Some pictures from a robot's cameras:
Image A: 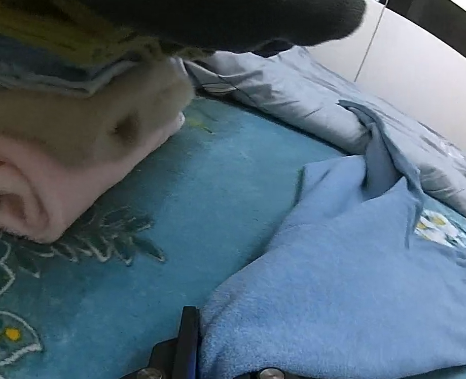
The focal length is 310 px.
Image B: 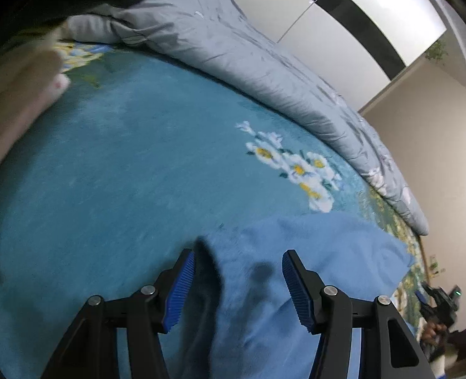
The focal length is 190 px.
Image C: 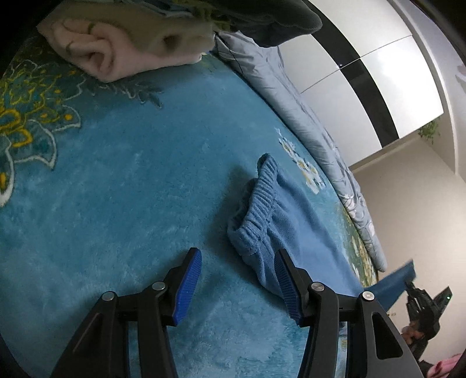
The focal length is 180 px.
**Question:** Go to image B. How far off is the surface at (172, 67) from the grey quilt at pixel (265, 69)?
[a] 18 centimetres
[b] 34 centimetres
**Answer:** [a]

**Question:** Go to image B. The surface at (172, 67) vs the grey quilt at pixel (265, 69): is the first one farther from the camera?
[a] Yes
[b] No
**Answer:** [b]

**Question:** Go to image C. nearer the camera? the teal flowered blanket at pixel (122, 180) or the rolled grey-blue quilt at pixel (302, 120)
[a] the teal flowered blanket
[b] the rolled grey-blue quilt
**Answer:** [a]

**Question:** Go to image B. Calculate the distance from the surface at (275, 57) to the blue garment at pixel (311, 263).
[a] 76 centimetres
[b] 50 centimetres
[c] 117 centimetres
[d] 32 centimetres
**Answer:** [a]

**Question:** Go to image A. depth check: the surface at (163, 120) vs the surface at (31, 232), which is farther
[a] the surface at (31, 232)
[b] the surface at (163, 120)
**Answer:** [b]

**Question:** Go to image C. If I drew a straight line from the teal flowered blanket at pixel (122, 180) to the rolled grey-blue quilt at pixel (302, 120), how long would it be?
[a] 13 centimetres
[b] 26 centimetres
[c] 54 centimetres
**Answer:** [c]

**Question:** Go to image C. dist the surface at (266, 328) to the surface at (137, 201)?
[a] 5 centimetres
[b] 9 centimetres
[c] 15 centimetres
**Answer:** [c]

